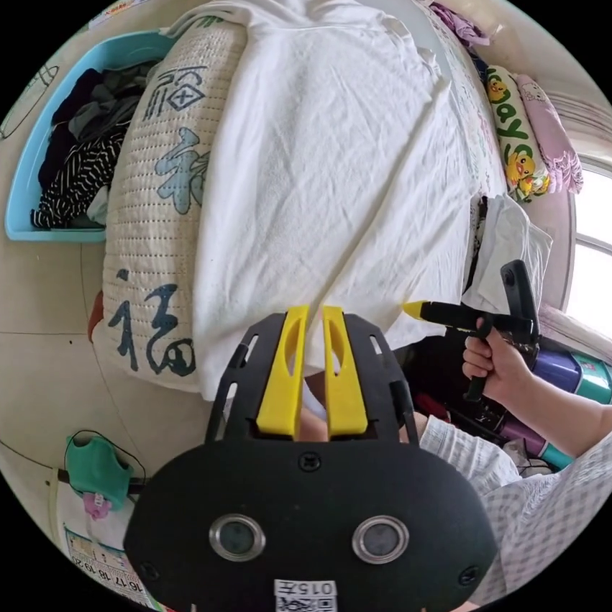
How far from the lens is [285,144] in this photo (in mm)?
174

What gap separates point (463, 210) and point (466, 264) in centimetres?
21.1

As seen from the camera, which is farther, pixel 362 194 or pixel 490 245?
pixel 490 245

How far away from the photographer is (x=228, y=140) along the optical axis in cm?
14.7

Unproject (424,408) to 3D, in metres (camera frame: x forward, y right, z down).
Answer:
(1.159, 0.820, 0.715)

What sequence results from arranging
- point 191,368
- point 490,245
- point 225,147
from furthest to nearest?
point 490,245 → point 191,368 → point 225,147

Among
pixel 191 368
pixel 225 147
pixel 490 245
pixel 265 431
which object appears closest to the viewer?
pixel 265 431

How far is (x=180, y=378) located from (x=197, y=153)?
23.5 centimetres

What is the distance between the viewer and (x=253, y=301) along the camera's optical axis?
206 millimetres

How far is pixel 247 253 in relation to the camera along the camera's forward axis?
0.19 meters

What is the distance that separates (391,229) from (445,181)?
0.23 meters

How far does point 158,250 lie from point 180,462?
0.18 metres

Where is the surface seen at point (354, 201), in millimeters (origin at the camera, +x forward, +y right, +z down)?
(231, 60, -131)

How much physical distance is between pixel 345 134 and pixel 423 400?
1.54 m

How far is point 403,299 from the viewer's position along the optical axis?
32.6 centimetres

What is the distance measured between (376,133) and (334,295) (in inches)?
9.60

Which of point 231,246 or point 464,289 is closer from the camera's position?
point 231,246

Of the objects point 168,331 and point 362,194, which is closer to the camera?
point 168,331

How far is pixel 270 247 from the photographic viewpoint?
0.655 feet

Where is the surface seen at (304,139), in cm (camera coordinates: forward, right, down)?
(17.9, -0.3, -18.3)

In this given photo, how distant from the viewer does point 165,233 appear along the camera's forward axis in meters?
0.15

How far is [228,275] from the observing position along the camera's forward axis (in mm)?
186

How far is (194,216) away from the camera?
0.16 metres
